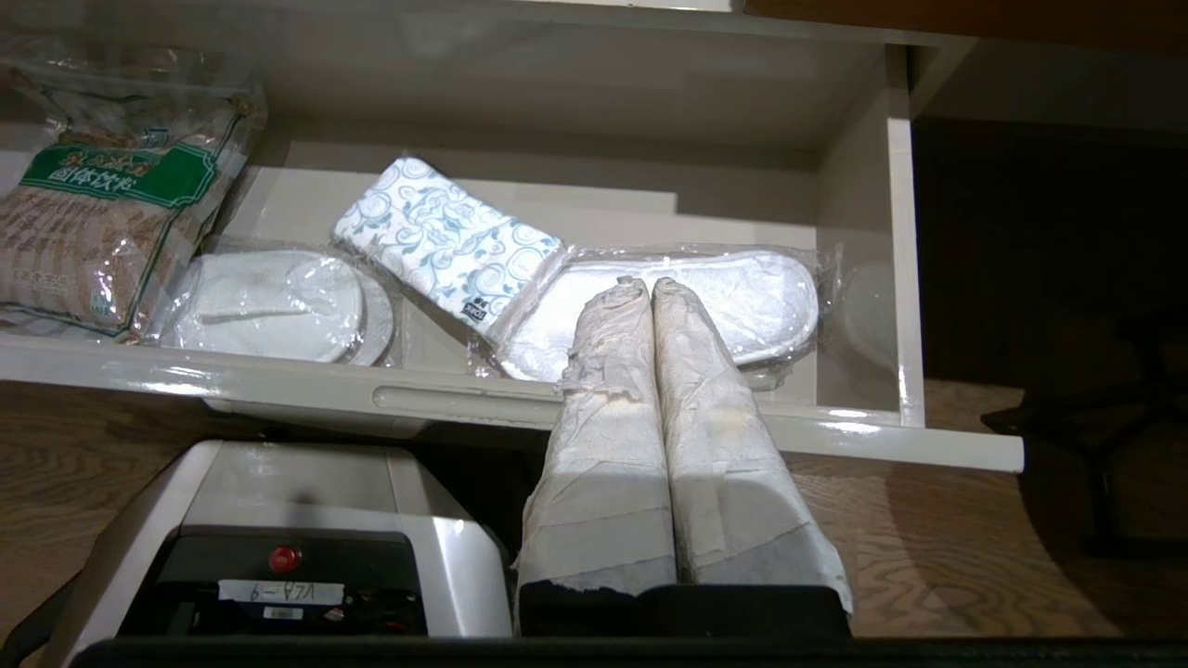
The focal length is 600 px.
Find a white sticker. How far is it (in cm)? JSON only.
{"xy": [237, 590], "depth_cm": 60.4}
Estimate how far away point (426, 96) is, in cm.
52.9
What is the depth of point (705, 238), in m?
0.545
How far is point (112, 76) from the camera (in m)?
0.510
